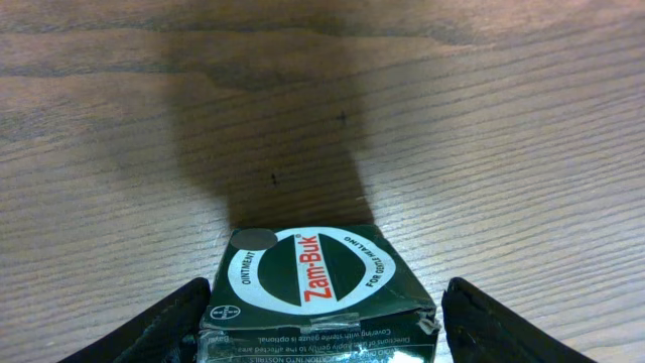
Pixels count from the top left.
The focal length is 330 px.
### Looking at this frame, how far are the fingertips from the round white logo at column 318, row 301 (cm)?
It measures 0.7 cm.

